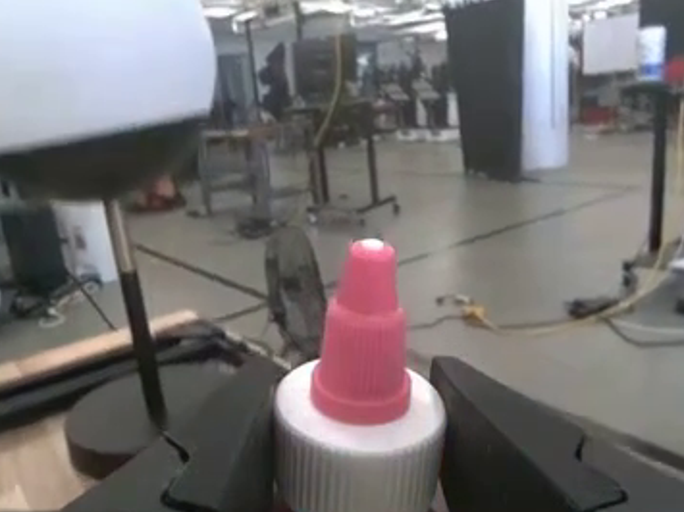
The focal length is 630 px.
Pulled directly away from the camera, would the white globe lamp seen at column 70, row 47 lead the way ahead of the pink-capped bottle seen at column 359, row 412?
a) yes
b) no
a) yes
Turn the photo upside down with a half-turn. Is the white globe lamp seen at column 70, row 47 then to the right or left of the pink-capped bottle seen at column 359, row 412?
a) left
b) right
b) right
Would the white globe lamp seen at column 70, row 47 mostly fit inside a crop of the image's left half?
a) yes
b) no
a) yes
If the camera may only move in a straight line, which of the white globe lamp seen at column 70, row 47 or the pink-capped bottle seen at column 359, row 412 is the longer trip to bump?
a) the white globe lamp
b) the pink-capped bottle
a) the white globe lamp
